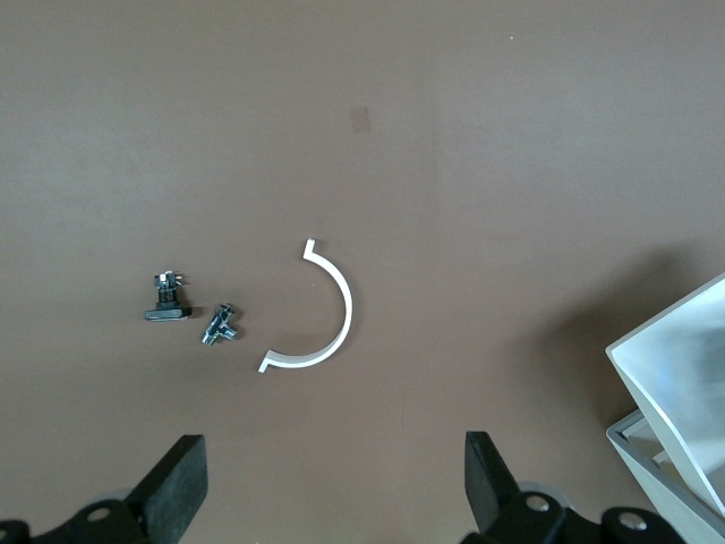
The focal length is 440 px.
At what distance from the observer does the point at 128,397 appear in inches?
24.60

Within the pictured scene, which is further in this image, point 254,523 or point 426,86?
point 254,523

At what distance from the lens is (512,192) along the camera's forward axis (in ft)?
1.911

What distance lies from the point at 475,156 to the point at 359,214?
16.9cm

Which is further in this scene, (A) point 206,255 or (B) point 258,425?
(B) point 258,425

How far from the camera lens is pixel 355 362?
62.0cm

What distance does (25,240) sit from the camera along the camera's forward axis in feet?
1.919

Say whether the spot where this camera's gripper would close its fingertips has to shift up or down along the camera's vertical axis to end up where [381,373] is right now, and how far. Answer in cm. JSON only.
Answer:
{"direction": "down", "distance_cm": 7.5}

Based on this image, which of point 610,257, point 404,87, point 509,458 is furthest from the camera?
point 509,458

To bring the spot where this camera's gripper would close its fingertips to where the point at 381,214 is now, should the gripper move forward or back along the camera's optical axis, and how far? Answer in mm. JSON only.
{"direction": "forward", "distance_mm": 421}

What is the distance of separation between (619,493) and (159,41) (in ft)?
2.960

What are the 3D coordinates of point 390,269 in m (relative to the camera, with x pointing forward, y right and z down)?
(0.598, 0.033, -0.010)

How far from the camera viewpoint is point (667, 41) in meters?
0.552

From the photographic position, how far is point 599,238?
1.949 feet

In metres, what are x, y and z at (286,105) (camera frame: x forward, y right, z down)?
(0.560, -0.102, -0.219)

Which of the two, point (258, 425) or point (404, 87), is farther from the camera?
point (258, 425)

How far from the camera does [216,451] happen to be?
2.101ft

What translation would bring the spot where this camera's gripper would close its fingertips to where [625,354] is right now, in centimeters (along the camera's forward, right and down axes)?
(30.9, 29.2, 2.2)

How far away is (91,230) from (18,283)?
129 mm

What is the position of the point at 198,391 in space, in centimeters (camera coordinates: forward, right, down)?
(62.5, -23.9, 16.4)

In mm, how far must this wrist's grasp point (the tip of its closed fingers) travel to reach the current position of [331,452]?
519

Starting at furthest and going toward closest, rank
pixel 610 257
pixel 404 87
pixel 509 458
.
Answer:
pixel 509 458 > pixel 610 257 > pixel 404 87

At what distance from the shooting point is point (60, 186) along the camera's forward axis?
57.4 centimetres

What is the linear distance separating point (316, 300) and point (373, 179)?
18.0 centimetres

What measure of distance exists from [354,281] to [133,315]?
0.310m

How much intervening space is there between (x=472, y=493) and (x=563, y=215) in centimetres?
52.8

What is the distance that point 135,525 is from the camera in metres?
0.100
